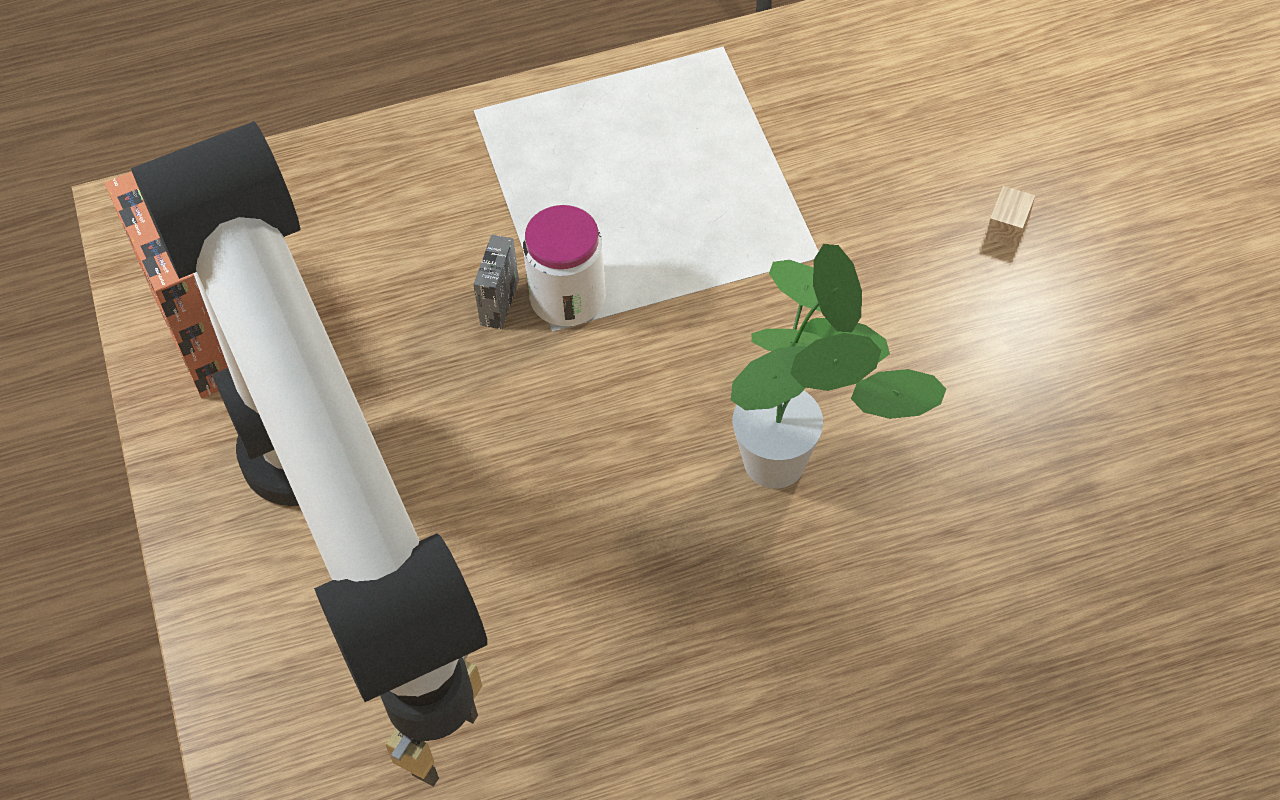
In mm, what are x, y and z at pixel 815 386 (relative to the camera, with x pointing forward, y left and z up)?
(1694, -164, 13)

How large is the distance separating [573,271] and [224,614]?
1.713ft

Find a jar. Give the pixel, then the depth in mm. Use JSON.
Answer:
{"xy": [564, 265], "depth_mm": 1974}

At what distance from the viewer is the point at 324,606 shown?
1388 millimetres

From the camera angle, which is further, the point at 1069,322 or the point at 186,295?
the point at 1069,322

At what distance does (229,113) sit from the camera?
334.3 centimetres

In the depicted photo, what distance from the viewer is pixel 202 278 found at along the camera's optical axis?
146.2cm

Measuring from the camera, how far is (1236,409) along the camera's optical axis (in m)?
1.994

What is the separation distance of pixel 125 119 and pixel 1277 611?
2.305m

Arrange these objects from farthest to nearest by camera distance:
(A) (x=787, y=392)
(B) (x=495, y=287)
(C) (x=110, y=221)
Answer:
(C) (x=110, y=221) > (B) (x=495, y=287) > (A) (x=787, y=392)

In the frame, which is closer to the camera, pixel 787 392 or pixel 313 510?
pixel 313 510

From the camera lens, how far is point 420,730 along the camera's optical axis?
1531 millimetres

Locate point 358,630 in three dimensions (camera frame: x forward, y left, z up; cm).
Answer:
(138.0, 21.5, -17.6)

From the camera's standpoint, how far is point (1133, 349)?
2039 millimetres

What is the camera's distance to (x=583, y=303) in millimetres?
2037

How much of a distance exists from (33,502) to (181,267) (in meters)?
1.602

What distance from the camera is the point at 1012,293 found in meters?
2.084

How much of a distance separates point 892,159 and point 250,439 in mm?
854

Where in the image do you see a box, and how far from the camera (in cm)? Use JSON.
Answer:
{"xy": [496, 281], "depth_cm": 200.9}
